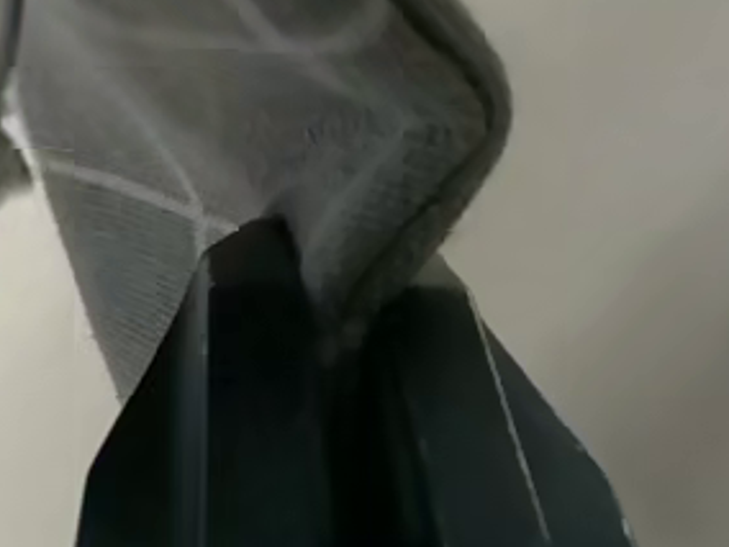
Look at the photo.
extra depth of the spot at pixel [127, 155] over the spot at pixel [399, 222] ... 4.2 cm
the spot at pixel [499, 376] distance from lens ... 6.9 cm
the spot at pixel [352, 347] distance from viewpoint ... 7.3 cm
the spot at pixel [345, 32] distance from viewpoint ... 6.9 cm
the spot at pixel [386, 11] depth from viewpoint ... 6.7 cm
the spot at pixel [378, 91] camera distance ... 7.0 cm
